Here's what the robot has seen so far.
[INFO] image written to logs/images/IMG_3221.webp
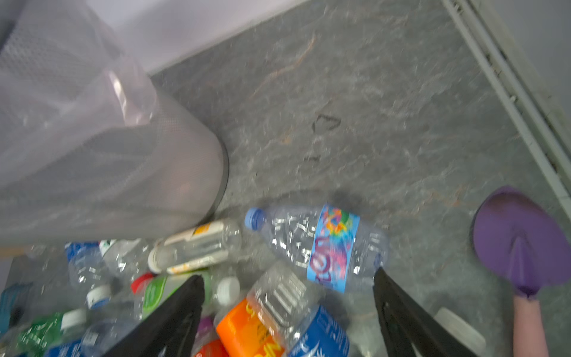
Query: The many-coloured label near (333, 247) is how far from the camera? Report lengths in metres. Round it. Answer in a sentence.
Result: The depth is 0.22 meters.
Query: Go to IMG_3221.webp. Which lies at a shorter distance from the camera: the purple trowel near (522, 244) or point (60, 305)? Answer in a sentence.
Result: That would be the purple trowel near (522, 244).
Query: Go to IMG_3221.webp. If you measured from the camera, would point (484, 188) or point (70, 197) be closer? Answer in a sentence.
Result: Point (70, 197) is nearer the lens.
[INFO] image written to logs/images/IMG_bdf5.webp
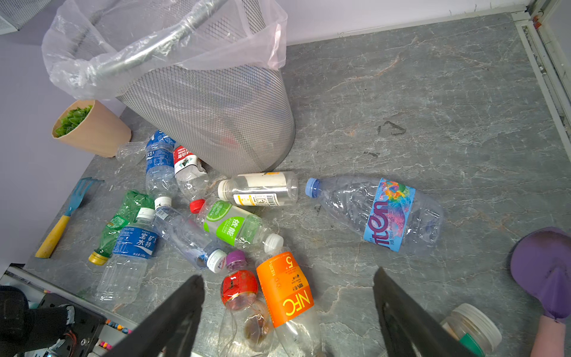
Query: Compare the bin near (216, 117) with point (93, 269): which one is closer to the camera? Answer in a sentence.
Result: The bin near (216, 117) is nearer the lens.
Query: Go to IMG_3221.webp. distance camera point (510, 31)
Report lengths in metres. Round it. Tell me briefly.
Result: Approximately 0.32 meters.
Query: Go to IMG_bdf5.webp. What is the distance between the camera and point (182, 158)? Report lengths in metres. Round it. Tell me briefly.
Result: Roughly 0.45 meters from the viewpoint.
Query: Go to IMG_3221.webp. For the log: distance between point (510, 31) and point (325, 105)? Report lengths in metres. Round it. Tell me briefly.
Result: Around 0.31 meters.
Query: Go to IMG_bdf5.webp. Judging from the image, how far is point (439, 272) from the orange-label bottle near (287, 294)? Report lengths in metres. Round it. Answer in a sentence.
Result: The distance is about 0.21 meters.
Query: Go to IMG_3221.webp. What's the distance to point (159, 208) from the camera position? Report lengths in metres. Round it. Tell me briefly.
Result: Around 0.27 meters.
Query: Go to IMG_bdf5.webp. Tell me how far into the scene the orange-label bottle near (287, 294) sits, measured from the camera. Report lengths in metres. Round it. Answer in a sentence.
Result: The depth is 0.27 meters.
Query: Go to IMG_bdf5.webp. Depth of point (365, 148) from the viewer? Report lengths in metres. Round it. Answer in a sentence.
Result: I'd say 0.39 meters.
